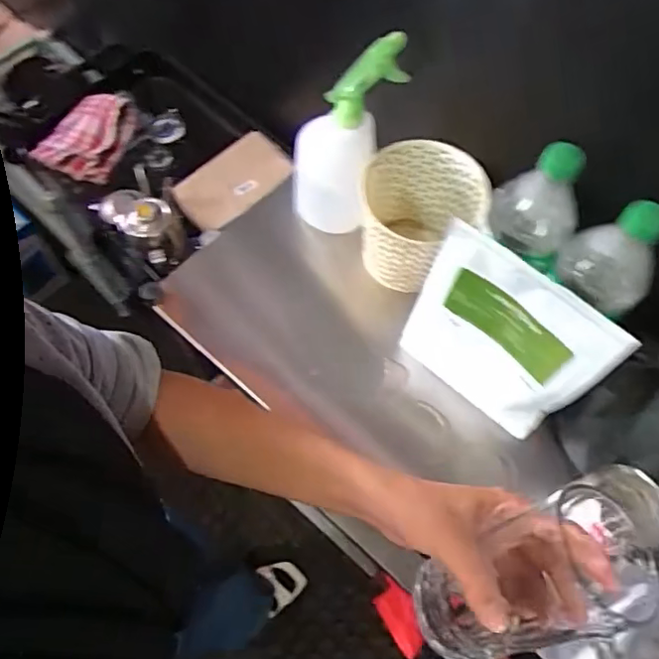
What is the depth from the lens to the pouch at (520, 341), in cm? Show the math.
Edge pixels: (454, 220), (636, 351)
Real size across the line of sight ≈ 22.6 cm
Apparent size = √((636 - 454)² + (351 - 220)²) = 224 px
Focal length ≈ 580 px
Distance = focal length · real size / apparent size = 580 · 22.6 / 224 = 58.5 cm
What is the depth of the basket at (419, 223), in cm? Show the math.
Edge pixels: (414, 139), (414, 293)
Real size across the line of sight ≈ 18.7 cm
Apparent size = 293 - 139 = 154 px
Distance = focal length · real size / apparent size = 580 · 18.7 / 154 = 70.4 cm
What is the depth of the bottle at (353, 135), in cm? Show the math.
Edge pixels: (392, 31), (324, 232)
Real size across the line of sight ≈ 24.6 cm
Apparent size = √((392 - 324)² + (232 - 31)²) = 212 px
Distance = focal length · real size / apparent size = 580 · 24.6 / 212 = 67.3 cm
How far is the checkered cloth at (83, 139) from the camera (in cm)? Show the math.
Edge pixels: (123, 93), (72, 180)
Real size across the line of sight ≈ 15.9 cm
Apparent size = √((123 - 72)² + (180 - 93)²) = 101 px
Distance = focal length · real size / apparent size = 580 · 15.9 / 101 = 91.3 cm
